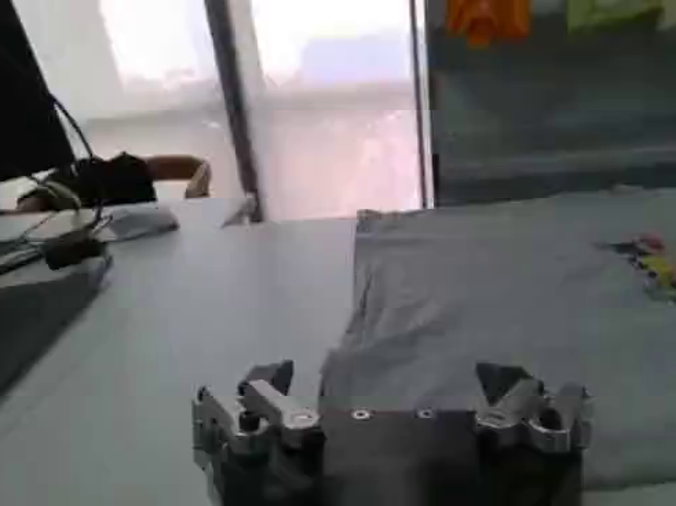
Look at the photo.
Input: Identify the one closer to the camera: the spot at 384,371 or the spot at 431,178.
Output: the spot at 384,371
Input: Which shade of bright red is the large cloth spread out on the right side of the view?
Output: Grey
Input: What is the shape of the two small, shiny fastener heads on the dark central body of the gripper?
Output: Round
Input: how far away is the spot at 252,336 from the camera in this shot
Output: It's roughly 0.392 m from the lens.
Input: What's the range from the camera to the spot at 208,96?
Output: It's 1.784 m away.
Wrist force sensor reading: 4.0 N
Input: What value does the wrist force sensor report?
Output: The wrist force sensor reports 4.0 N.
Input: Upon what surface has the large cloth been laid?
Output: A white tabletop
